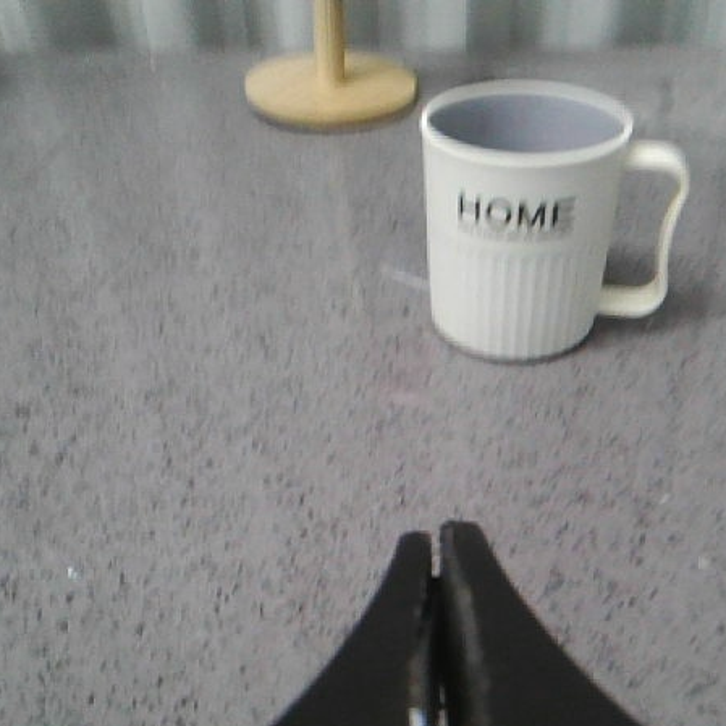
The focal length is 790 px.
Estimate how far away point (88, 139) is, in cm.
53.7
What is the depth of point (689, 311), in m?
0.381
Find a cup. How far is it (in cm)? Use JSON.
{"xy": [548, 219], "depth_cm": 30.3}
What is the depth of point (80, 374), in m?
0.342
